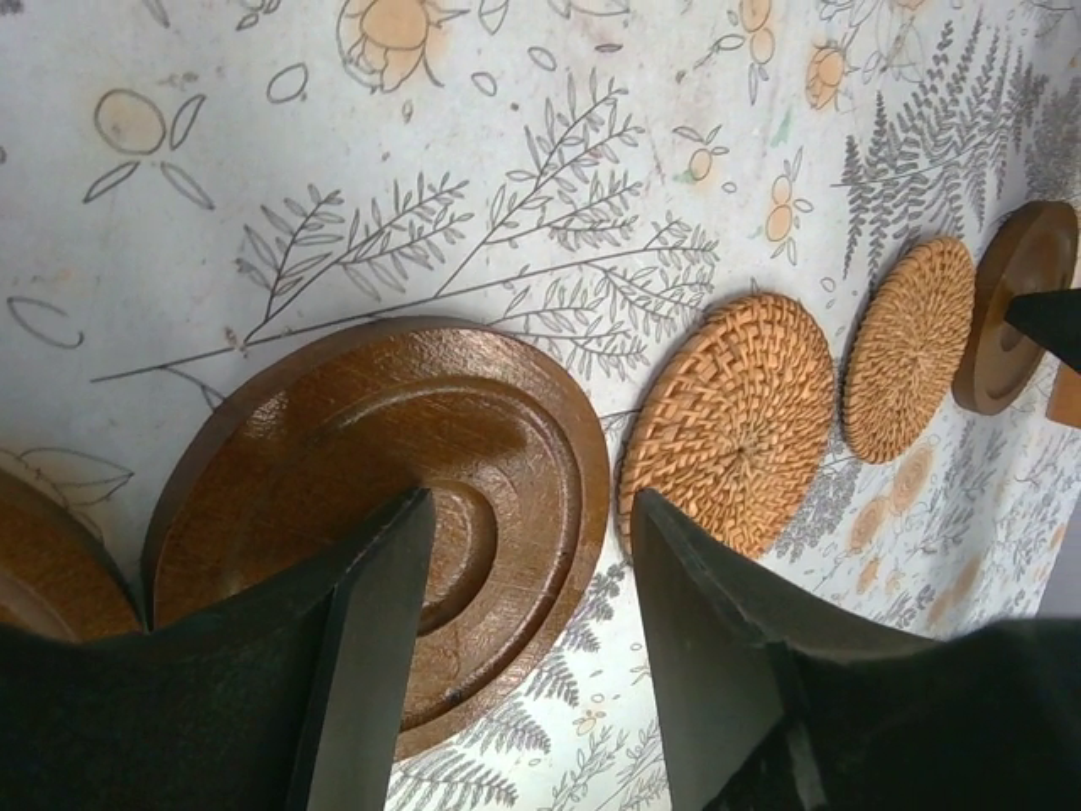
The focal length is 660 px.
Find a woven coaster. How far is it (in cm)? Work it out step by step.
Position in the image: (914, 330)
Edges: (873, 462), (943, 238)
Span in the image = sqrt((943 - 873)**2 + (462 - 238)**2) = 235 px
Actual span ~ 9.6 cm
Depth = focal length * actual span / span in the image = 660 * 9.6 / 235 = 27.0 cm
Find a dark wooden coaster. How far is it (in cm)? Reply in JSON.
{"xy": [456, 409], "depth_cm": 13.7}
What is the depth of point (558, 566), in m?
0.172
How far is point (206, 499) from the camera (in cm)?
11.3
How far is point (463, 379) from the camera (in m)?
0.135
